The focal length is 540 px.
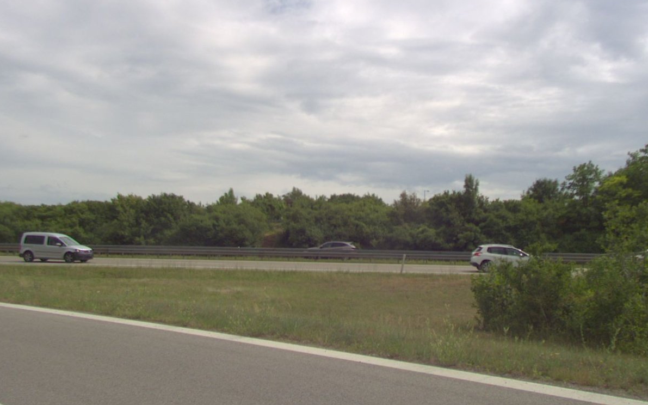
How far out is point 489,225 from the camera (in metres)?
57.7

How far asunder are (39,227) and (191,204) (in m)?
17.3

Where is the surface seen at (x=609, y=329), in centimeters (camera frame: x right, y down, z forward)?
(636, 275, 1200)

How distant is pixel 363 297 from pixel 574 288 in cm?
879

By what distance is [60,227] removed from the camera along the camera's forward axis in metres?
61.8

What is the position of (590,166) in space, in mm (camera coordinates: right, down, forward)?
(28836, -3748, 59121)

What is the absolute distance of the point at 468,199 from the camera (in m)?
60.6

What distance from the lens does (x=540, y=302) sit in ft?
41.5

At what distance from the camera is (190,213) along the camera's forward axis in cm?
6769

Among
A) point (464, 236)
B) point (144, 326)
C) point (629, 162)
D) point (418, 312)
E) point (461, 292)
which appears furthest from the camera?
point (629, 162)

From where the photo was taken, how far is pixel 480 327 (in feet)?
49.3

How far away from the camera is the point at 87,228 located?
205 feet

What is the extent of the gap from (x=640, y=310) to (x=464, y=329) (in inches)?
164

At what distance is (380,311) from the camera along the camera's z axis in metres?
17.6

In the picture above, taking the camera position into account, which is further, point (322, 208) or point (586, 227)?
point (322, 208)

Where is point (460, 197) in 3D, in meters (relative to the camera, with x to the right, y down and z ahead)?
(15.27, -0.42, 60.80)

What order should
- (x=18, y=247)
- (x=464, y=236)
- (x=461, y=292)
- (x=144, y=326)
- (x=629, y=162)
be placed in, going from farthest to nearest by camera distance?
(x=629, y=162), (x=464, y=236), (x=18, y=247), (x=461, y=292), (x=144, y=326)

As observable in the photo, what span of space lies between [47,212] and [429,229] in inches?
1801

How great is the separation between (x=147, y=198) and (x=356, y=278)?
147ft

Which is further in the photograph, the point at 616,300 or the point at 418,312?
the point at 418,312

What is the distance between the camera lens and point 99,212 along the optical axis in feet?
214

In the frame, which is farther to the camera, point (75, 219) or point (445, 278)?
point (75, 219)

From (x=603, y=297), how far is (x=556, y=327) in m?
1.59
